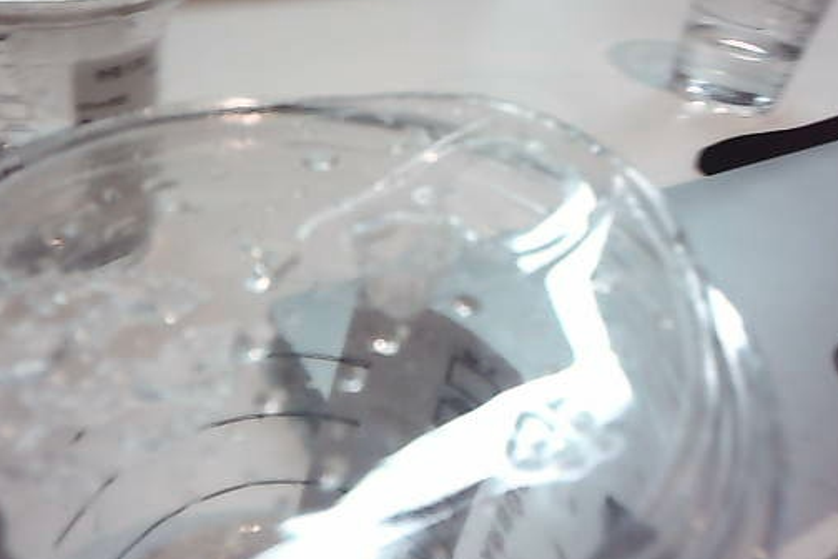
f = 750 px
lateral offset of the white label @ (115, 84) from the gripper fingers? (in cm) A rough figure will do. 7 centimetres left
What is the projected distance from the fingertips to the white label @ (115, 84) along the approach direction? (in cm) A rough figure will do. 16 centimetres
